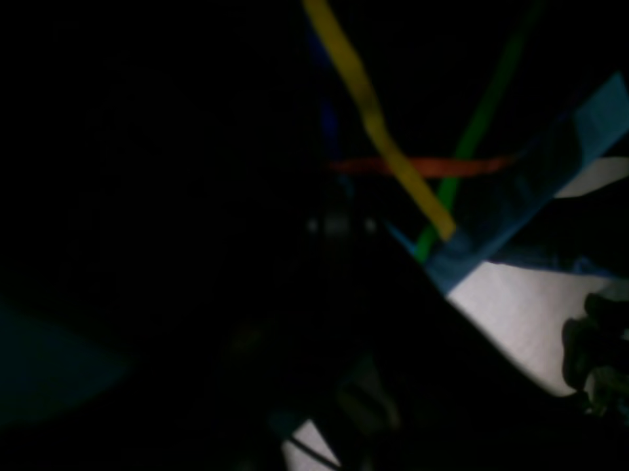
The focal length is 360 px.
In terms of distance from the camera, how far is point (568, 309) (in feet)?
4.373

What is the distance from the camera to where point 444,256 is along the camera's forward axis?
0.509ft

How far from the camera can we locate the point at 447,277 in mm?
158

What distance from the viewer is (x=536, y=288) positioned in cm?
124.4

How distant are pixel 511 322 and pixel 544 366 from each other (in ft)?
0.986

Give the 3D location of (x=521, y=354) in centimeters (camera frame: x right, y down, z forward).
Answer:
(76.7, 44.0, 125.5)

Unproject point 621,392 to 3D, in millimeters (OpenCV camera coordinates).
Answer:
(1210, 617, 1301)

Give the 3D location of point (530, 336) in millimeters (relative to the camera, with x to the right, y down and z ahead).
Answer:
(802, 374, 1259)

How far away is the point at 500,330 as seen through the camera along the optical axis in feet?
3.917

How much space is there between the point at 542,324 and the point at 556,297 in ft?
0.388

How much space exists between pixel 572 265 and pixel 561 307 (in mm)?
709

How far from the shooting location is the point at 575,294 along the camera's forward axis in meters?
1.342

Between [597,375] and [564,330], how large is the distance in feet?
0.838

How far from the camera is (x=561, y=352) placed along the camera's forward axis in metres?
1.345

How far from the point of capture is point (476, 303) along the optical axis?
3.719ft

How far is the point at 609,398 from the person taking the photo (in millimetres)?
1346

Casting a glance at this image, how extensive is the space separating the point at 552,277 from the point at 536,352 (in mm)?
290
